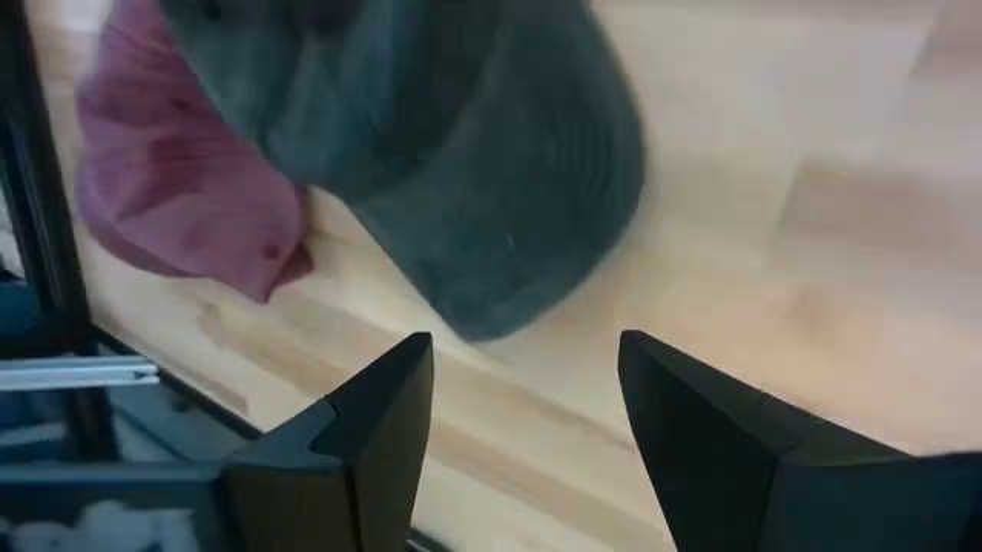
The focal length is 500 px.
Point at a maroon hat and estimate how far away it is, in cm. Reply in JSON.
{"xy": [171, 170], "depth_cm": 28.8}
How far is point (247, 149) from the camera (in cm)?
28.7
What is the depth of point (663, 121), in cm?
18.7
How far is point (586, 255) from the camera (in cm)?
20.9
